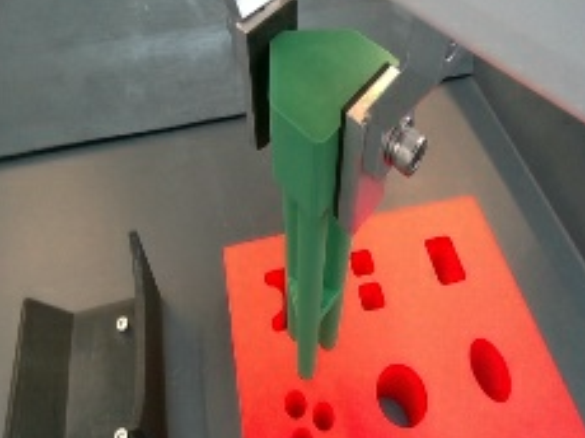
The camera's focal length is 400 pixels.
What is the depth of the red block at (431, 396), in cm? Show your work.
Real size ~ 22.6 cm
Endpoints: (243, 417), (559, 383)
Size in the image = sqrt((559 - 243)**2 + (417 - 383)**2) = 318 px
Distance = focal length * real size / size in the image = 400 * 22.6 / 318 = 28.4 cm
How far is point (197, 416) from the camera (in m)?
0.321
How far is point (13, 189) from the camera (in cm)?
42.6
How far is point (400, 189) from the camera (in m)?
0.432
